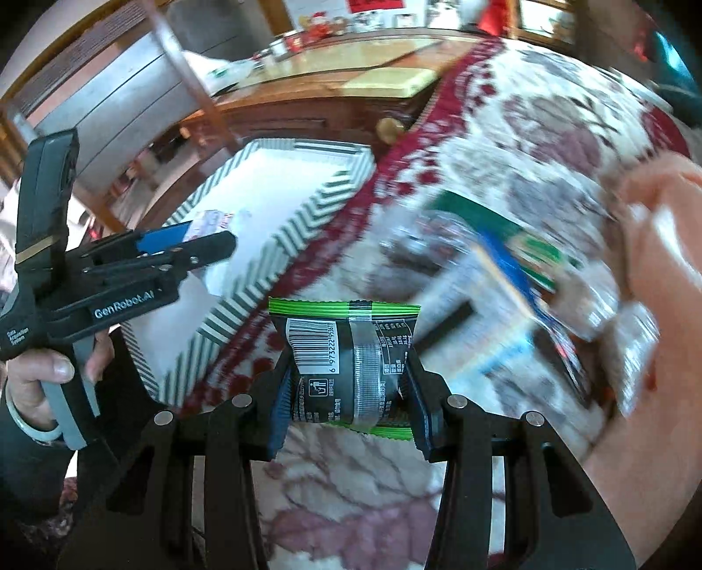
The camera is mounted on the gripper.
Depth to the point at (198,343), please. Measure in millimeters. 195
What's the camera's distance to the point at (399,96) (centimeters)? 43.2
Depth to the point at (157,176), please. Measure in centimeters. 171.9
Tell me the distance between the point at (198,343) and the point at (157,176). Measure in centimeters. 232.8
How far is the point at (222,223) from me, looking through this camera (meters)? 0.179
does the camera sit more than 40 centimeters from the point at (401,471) No.
